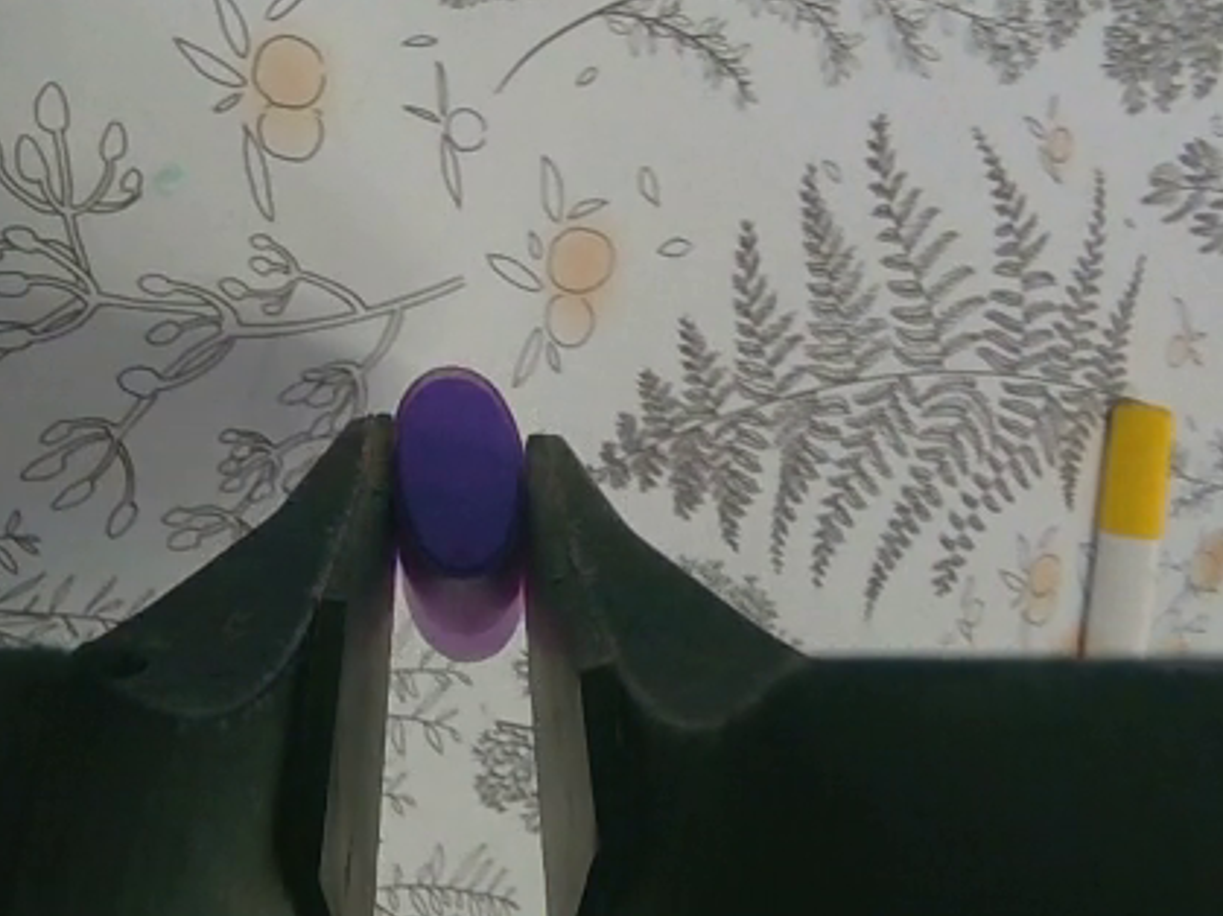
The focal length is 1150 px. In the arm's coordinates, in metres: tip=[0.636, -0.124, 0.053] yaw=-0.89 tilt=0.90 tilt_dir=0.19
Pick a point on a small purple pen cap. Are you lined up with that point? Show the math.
Small purple pen cap: at (459, 471)
Where the gripper would land if lowered straight down: (365, 416)
Gap right in the image ≈ -0.012 m (measured parallel to the ground, though from here the point appears right of the landing spot)
Gap up in the image ≈ 0.004 m
Image right, in the arm's axes = (cos(yaw), sin(yaw)) = (cos(-0.89), sin(-0.89)) = (0.629, -0.777)
Image up, in the arm's axes = (-sin(yaw), cos(yaw)) = (0.777, 0.629)
Move = gap right × image right + gap up × image up = -0.012 × (0.629, -0.777) + 0.004 × (0.777, 0.629) = (-0.004, 0.012) m
New position = tip + move = (0.636, -0.124) + (-0.004, 0.012) = (0.632, -0.112) m
Distance to move = √((-0.004)² + 0.012²) = 0.013 m
Lined up (within 0.02 m)? 0.013 < 0.02, so yes
